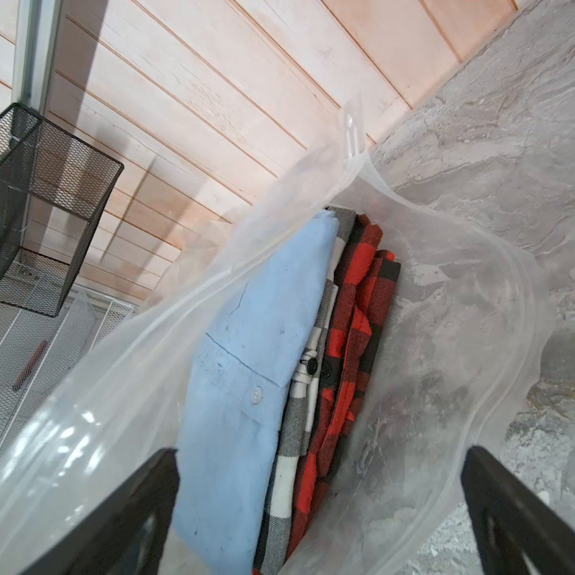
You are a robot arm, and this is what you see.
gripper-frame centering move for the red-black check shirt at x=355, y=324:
0.02 metres to the right / 0.06 metres down
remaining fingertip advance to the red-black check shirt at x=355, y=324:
0.16 metres
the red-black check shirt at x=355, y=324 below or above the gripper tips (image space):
above
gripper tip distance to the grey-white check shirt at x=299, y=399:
0.15 metres
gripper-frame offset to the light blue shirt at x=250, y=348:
0.06 metres to the left / 0.07 metres down / 0.15 metres forward
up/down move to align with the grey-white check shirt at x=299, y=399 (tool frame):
0.09 metres down
